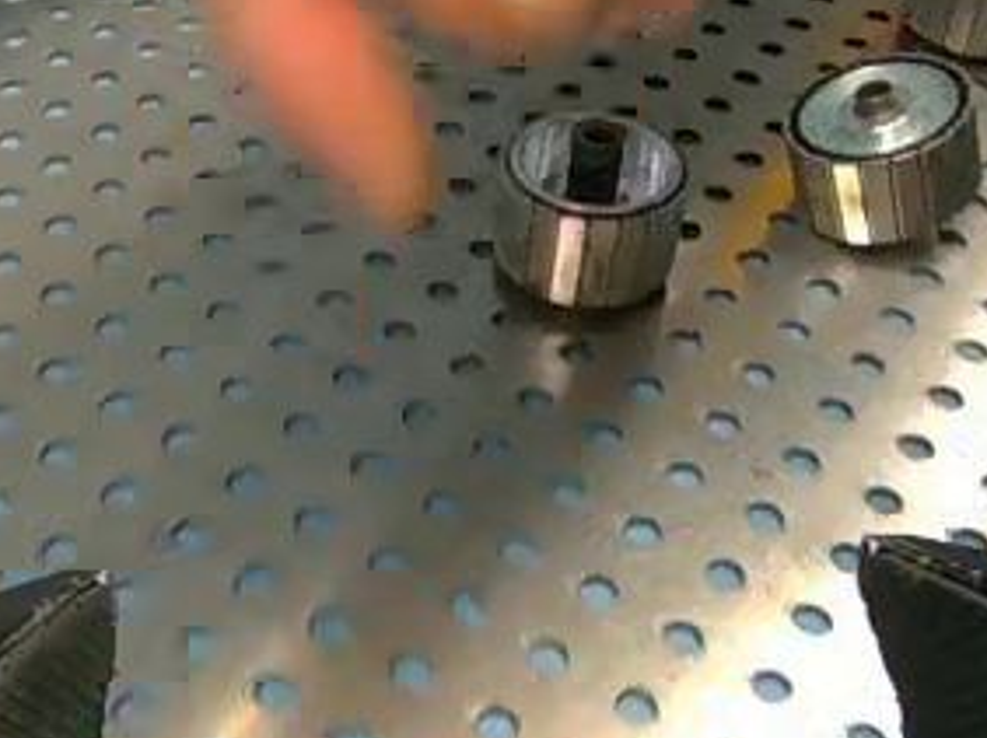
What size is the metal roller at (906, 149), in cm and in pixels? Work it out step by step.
Actual size ≈ 3.6 cm
Opposite edges: (795, 168), (978, 137)
Size in the image = √((978 - 795)² + (168 - 137)²) = 186 px
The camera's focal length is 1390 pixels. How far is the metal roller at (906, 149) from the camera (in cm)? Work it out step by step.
Depth = focal length · actual size / size in the image = 1390 · 3.6 / 186 = 26.9 cm
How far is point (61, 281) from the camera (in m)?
0.276
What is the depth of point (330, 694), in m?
0.213
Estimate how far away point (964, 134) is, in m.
0.275
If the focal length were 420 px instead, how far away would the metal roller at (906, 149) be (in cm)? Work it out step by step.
Depth = focal length · actual size / size in the image = 420 · 3.6 / 186 = 8.1 cm
